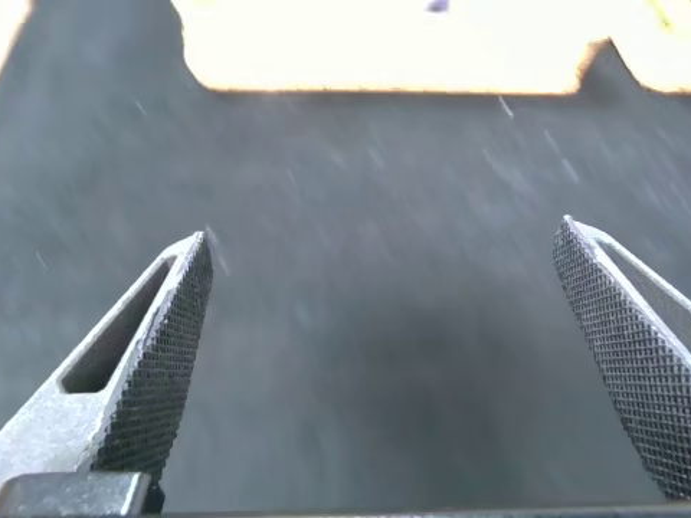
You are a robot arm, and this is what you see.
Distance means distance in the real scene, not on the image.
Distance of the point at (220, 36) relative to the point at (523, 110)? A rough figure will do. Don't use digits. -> twenty-nine centimetres
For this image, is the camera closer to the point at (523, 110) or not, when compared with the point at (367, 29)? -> nope
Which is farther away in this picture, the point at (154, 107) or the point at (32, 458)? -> the point at (154, 107)
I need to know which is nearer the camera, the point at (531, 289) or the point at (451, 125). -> the point at (531, 289)
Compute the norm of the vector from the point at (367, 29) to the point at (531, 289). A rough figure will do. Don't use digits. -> twenty-six centimetres
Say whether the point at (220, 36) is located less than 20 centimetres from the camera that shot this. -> nope
